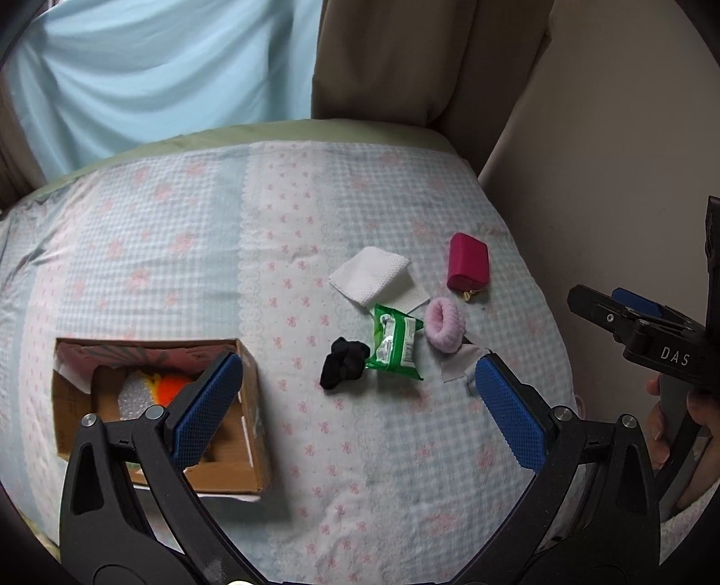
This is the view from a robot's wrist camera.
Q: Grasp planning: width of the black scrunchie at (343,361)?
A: roughly 2.2 in
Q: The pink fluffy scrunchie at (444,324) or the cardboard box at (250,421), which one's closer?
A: the cardboard box
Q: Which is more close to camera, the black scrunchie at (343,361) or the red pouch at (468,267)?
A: the black scrunchie
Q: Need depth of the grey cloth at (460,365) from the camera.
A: roughly 16.1 in
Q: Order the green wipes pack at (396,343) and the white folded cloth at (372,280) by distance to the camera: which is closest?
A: the green wipes pack
